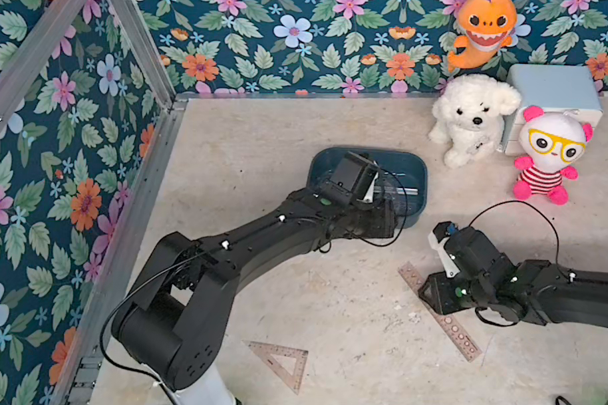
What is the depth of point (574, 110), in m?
0.982
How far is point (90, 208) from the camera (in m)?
0.971
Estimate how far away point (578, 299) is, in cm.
57.2
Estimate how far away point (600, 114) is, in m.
0.992
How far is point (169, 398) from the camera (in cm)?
54.9
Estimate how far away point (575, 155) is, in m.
0.956
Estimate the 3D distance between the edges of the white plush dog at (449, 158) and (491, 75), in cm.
21.0
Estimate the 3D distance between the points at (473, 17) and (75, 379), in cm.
98.5
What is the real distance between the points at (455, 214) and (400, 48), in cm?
41.2
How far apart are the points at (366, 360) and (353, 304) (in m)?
0.099
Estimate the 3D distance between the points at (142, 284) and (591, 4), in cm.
102.0
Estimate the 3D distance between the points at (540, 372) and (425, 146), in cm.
51.3
